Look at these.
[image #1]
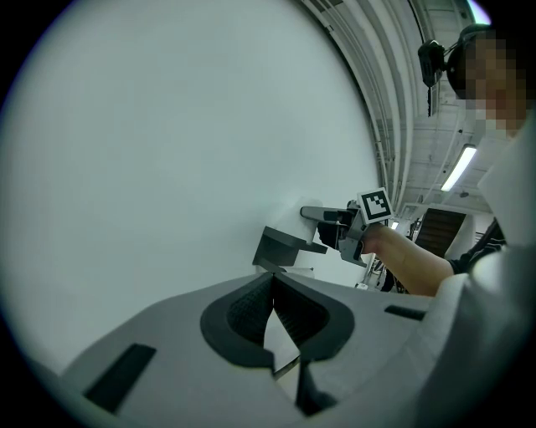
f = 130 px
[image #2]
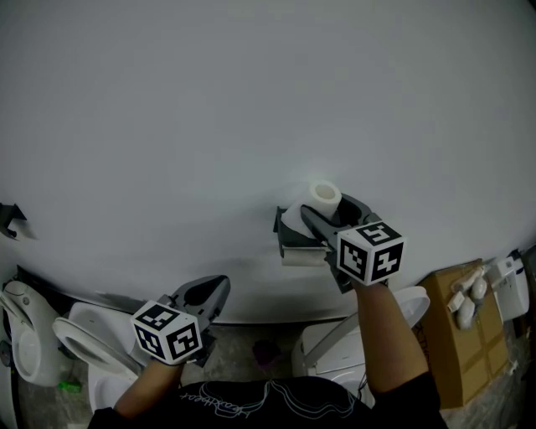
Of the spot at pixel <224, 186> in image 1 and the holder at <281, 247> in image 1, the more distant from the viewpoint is the holder at <281, 247> in image 1.
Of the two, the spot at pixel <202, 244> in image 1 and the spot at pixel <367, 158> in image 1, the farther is the spot at pixel <367, 158> in image 1.
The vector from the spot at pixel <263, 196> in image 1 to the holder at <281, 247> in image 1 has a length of one hundred forty-five millimetres.
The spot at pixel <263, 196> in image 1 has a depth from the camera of two hundred seventy-two millimetres.
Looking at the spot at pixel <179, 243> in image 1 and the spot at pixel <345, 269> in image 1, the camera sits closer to the spot at pixel <179, 243> in image 1.
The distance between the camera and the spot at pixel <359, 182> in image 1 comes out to seven hundred ninety-five millimetres.
